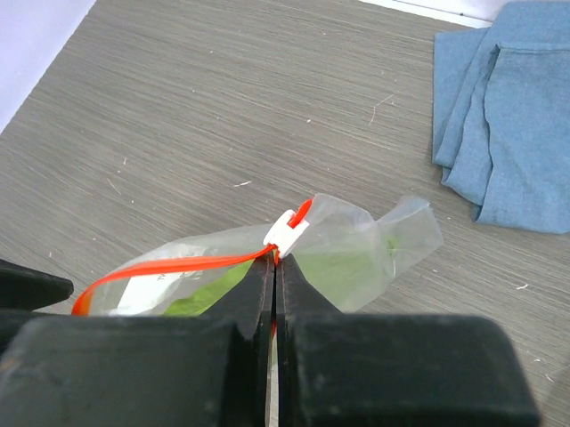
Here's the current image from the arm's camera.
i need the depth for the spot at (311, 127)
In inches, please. about 18.4 inches
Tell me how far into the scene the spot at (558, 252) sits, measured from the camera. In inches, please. about 14.6 inches
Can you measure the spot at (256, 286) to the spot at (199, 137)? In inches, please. about 16.9 inches
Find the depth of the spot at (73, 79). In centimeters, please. about 57.2 centimeters
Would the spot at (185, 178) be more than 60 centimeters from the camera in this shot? nope
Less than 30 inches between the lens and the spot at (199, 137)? yep
